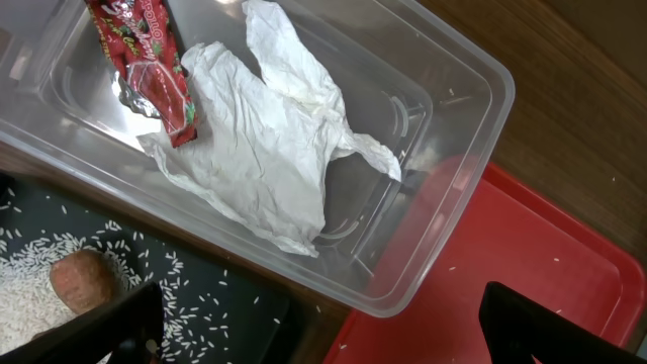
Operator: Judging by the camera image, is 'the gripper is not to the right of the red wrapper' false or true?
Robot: false
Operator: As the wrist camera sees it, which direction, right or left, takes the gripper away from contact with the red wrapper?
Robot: right
